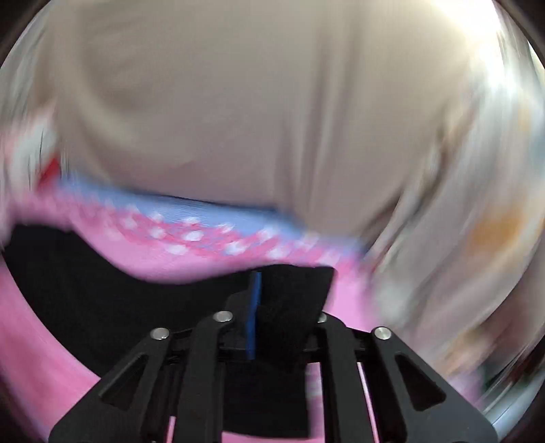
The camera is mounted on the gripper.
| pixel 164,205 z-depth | 510 mm |
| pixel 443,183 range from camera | 274 mm |
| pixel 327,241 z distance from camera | 479 mm |
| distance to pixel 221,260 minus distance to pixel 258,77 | 85 mm |
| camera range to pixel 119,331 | 224 mm |
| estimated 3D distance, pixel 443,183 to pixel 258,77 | 379 mm |
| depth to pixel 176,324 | 269 mm |
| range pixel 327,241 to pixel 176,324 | 364 mm |
